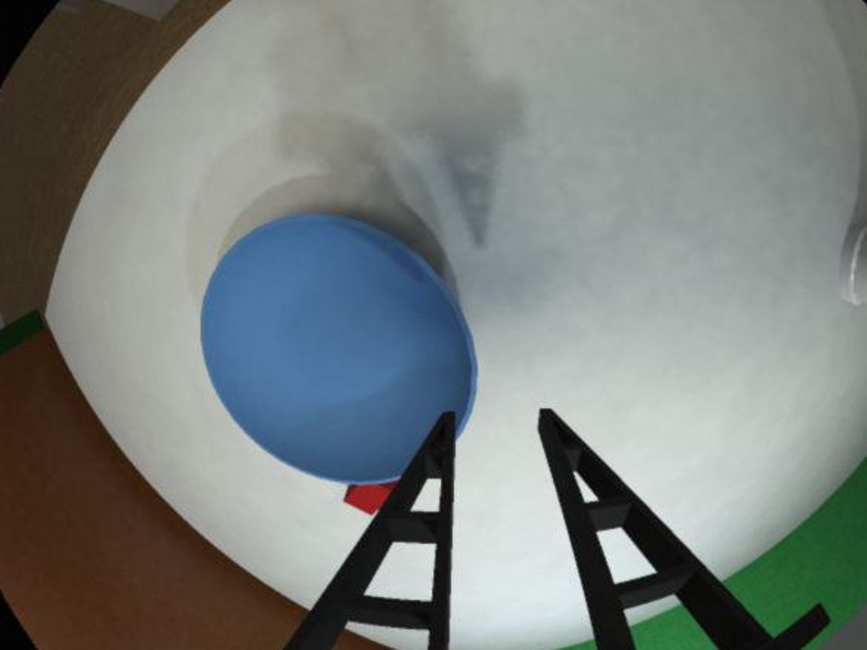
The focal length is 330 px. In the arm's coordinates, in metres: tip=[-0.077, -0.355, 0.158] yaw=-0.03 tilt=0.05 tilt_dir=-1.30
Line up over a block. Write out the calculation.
Block: at (367, 495)
Going straight down, the gripper lands at: (480, 325)
Error right in the image ≈ -0.089 m
Error up in the image ≈ -0.135 m
Image right, in the arm's axes = (cos(yaw), sin(yaw)) = (cos(-0.03), sin(-0.03)) = (1.000, -0.030)
Image up, in the arm's axes = (-sin(yaw), cos(yaw)) = (0.030, 1.000)
Move = error right * image right + error up * image up = -0.089 * (1.000, -0.030) + (-0.135) * (0.030, 1.000) = (-0.093, -0.132) m
Target = tip + move = (-0.077, -0.355) + (-0.093, -0.132) = (-0.170, -0.487) m
Length of the move = sqrt((-0.093)^2 + (-0.132)^2) = 0.161 m
Lined up already (within 0.02 m)? 0.161 >= 0.02, so no
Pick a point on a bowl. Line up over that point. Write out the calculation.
Bowl: at (335, 347)
Going straight down, the gripper lands at: (480, 325)
Error right in the image ≈ -0.091 m
Error up in the image ≈ -0.011 m
Image right, in the arm's axes = (cos(yaw), sin(yaw)) = (cos(-0.03), sin(-0.03)) = (1.000, -0.030)
Image up, in the arm's axes = (-sin(yaw), cos(yaw)) = (0.030, 1.000)
Move = error right * image right + error up * image up = -0.091 * (1.000, -0.030) + (-0.011) * (0.030, 1.000) = (-0.091, -0.008) m
Target = tip + move = (-0.077, -0.355) + (-0.091, -0.008) = (-0.168, -0.363) m
Length of the move = sqrt((-0.091)^2 + (-0.008)^2) = 0.091 m
Lined up already (within 0.02 m)? 0.091 >= 0.02, so no
